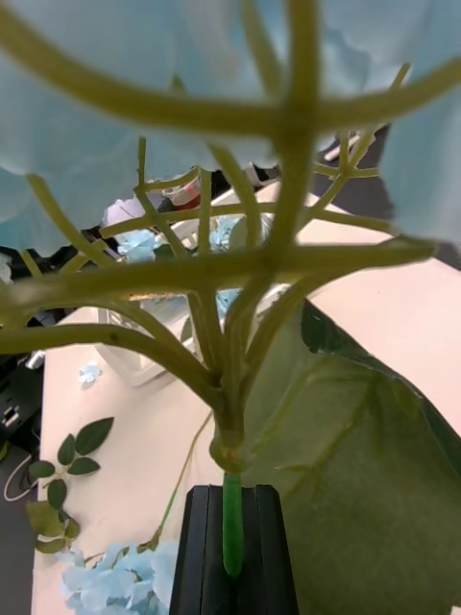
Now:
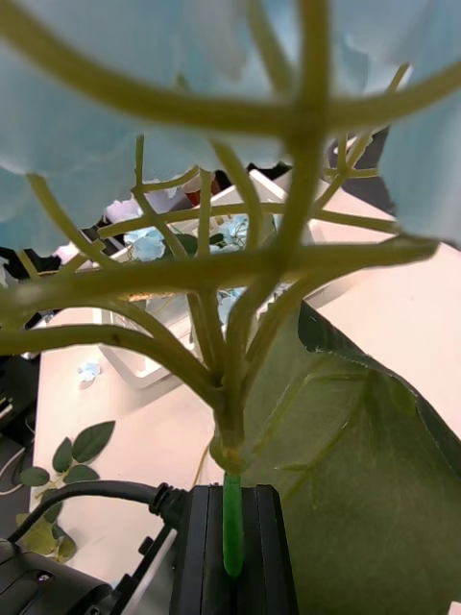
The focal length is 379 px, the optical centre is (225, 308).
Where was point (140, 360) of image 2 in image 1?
[137, 359]
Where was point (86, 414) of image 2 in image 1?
[88, 412]
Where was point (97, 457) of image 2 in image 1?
[98, 450]
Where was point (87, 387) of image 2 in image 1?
[88, 388]
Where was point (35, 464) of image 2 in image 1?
[41, 458]
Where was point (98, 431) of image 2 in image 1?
[98, 427]
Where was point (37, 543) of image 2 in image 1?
[45, 527]
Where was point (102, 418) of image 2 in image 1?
[101, 415]
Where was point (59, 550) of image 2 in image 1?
[65, 532]
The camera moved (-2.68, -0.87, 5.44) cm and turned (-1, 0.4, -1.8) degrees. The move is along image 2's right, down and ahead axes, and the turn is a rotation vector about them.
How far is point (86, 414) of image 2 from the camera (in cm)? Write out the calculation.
In image 1: (88, 412)
Lens distortion: small
Without the rotation = (88, 412) rotated by (1, -0.4, 1.8) degrees = (83, 401)
Disparity in y = 401 − 414 = -13 px
Pixels from centre = 401 − 308 = 93 px
Depth = (focal length × move down − pixels from centre × move ahead) / disparity = (379 × (-0.87) − 93 × 5.44) / (-13) = (-329.73 − 505.92) / (-13) = -835.65 / (-13) = 64.3 cm
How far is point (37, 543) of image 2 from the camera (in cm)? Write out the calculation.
In image 1: (45, 527)
Lens distortion: small
Without the rotation = (45, 527) rotated by (1, -0.4, 1.8) degrees = (37, 513)
Disparity in y = 513 − 543 = -30 px
Pixels from centre = 513 − 308 = 205 px
Depth = (focal length × move down − pixels from centre × move ahead) / disparity = (379 × (-0.87) − 205 × 5.44) / (-30) = (-329.73 − 1115.2) / (-30) = -1444.93 / (-30) = 48.2 cm
